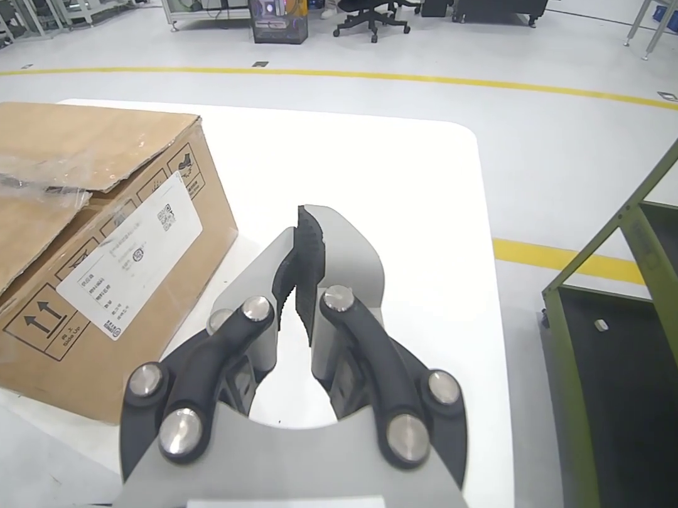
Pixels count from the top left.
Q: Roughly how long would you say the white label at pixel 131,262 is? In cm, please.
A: Based on the photo, the length of the white label at pixel 131,262 is estimated at 12.1 cm.
